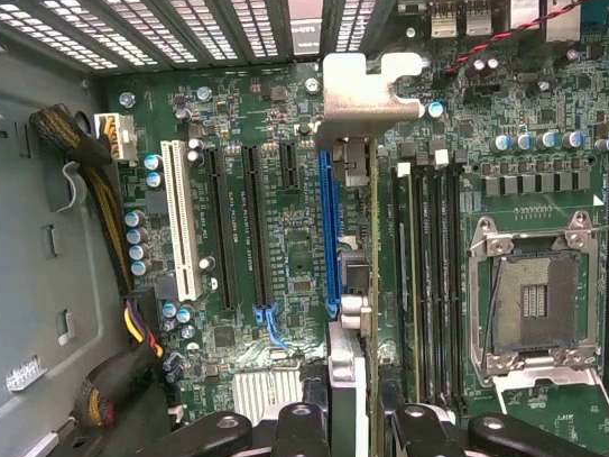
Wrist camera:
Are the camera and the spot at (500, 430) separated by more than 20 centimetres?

no

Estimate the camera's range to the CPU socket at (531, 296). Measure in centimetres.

roughly 25.0 centimetres

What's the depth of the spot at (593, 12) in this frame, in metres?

roughly 0.229 metres

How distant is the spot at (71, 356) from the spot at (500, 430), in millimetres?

roughly 184 millimetres

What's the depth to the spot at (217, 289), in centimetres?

roughly 25.4 centimetres

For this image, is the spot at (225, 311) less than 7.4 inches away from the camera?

no

